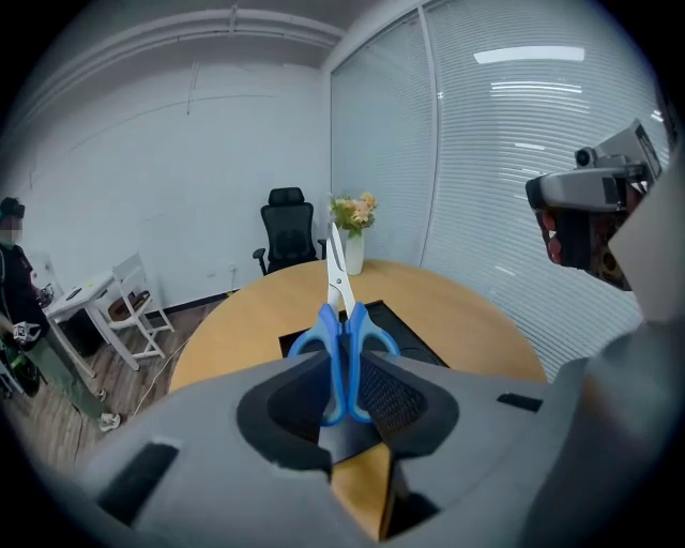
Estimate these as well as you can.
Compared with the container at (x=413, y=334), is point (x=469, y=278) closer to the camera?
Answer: No
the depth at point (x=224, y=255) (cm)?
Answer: Approx. 152 centimetres
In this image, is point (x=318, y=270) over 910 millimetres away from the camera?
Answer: No
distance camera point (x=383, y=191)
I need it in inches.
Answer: Approx. 40 inches
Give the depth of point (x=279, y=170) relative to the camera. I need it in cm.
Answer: Approx. 146 centimetres
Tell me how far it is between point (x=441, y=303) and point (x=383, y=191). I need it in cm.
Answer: Approx. 83 centimetres
